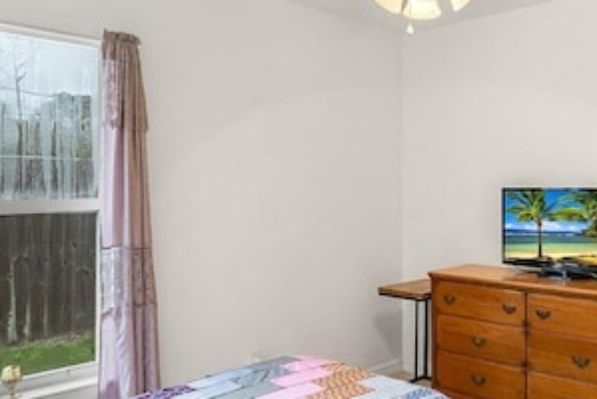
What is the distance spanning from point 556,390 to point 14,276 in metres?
2.78

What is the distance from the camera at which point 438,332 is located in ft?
12.4

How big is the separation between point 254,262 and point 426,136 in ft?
5.27

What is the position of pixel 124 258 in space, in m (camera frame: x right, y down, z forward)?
(-0.83, 0.29, 3.23)

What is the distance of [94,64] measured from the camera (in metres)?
3.33

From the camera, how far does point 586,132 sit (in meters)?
3.51

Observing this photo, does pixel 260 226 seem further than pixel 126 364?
Yes

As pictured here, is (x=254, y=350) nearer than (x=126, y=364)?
No

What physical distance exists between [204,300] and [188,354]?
30 centimetres

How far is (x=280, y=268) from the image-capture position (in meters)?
3.97

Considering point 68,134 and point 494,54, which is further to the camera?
point 494,54

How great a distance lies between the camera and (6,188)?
3109 millimetres

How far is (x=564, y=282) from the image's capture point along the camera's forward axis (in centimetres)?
327

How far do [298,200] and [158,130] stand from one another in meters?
1.03

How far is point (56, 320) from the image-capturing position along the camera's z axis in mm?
3292

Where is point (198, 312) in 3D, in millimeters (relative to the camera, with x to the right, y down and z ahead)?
(-534, 631, 3599)

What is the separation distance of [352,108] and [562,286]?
1.92 m

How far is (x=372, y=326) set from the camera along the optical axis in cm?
451

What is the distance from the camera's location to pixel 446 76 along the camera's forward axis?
4.32 m

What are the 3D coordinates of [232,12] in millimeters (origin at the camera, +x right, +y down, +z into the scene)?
(-366, -1102, 3717)

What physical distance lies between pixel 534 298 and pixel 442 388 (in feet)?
2.97
